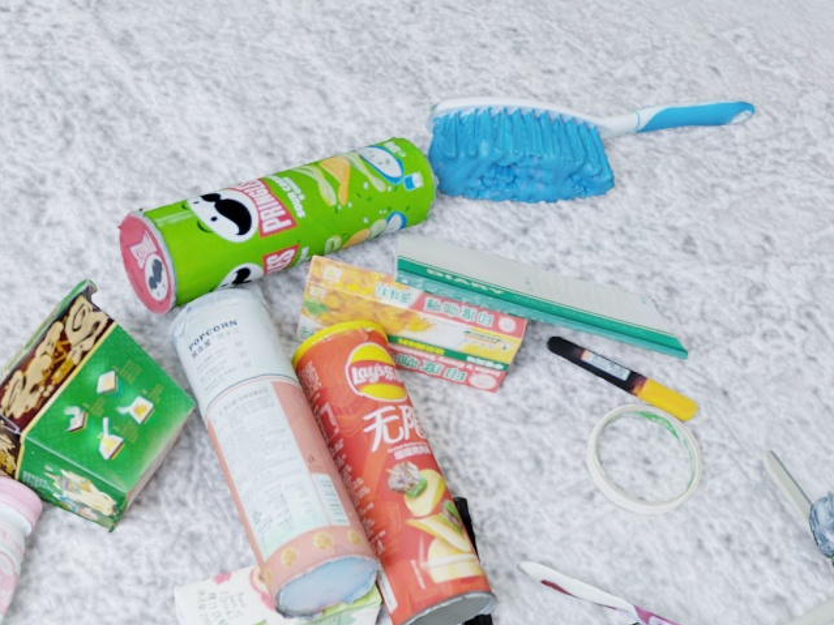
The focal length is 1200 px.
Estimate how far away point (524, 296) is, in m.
0.870
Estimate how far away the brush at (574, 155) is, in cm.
99.4
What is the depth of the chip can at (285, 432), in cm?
75.9
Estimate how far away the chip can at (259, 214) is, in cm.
86.5
